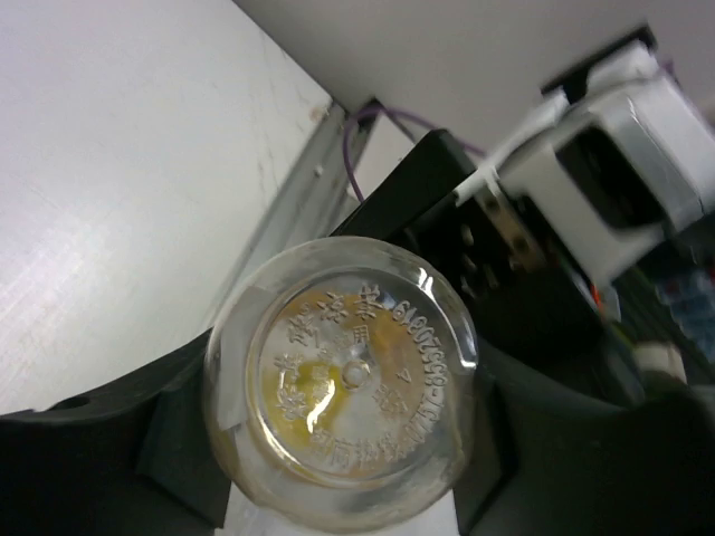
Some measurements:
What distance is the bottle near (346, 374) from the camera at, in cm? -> 9.4 centimeters
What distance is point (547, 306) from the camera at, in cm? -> 18.0 centimeters
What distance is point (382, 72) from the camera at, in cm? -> 64.4 centimeters
